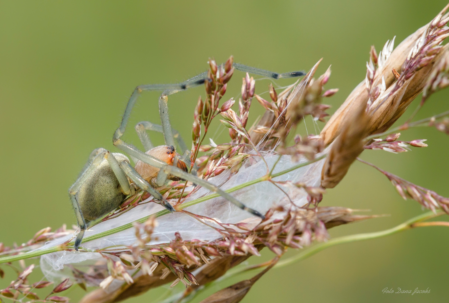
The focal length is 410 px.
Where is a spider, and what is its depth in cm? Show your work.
Position in the image: (149, 163)
Edge pixels: (76, 212), (302, 72)
Apparent size = √((302 - 76)² + (212 - 72)²) = 266 px
True size ≈ 2.9 cm
Distance = focal length × true size / apparent size = 410 × 2.9 / 266 = 4.5 cm
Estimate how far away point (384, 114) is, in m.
0.034
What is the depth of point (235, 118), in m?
0.036
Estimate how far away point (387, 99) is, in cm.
3.4
